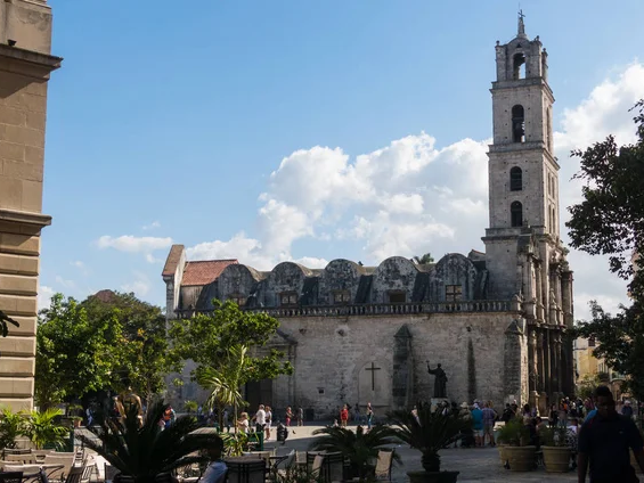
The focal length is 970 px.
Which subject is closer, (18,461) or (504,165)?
(18,461)

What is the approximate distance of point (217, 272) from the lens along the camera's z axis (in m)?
52.5

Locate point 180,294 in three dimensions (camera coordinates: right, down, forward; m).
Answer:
(-7.35, 2.76, 50.33)

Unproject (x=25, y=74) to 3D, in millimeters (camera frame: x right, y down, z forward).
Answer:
(-4683, -2639, 15283)

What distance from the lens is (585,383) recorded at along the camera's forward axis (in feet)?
217

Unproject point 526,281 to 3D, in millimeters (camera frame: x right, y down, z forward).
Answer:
(9362, 1857, 44530)

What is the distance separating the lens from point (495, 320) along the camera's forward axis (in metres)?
43.3

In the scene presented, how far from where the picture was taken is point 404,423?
14.4 meters

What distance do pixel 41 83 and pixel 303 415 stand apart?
32115 mm

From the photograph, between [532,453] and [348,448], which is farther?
[532,453]

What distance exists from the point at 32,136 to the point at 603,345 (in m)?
12.6

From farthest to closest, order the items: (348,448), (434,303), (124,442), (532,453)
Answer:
(434,303), (532,453), (348,448), (124,442)

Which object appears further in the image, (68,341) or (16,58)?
(68,341)

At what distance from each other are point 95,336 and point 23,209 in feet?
40.5

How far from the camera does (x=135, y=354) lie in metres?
37.0

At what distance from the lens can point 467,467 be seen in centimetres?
2158

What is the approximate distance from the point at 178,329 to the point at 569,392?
1002 inches

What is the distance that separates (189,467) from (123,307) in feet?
148

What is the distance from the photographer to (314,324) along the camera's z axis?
46248mm

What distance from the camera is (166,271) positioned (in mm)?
49731

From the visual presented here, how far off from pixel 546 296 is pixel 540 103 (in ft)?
31.4

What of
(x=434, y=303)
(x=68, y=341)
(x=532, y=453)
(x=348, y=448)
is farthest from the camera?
(x=434, y=303)

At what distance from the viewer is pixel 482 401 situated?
140 ft
